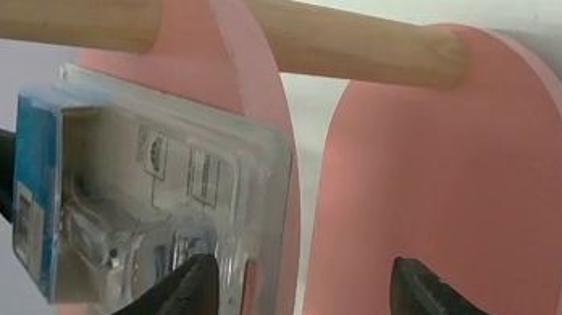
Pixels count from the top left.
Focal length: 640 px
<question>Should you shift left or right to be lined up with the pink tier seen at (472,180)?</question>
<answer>Right.</answer>
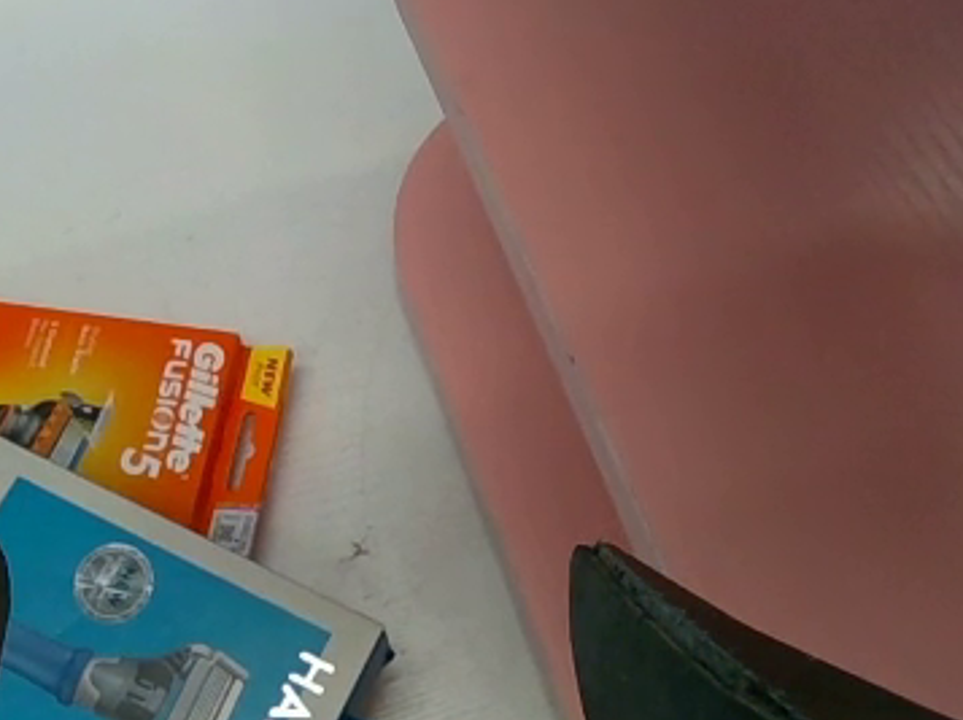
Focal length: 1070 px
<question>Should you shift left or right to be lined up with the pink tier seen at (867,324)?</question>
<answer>Right.</answer>
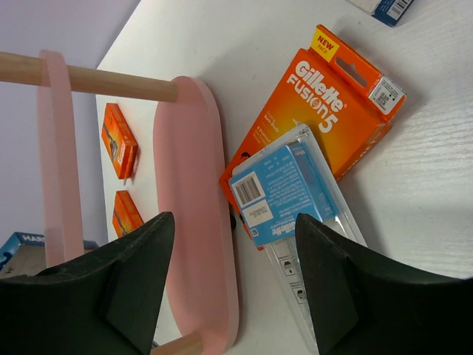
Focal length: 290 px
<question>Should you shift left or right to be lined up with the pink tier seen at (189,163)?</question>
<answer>Left.</answer>
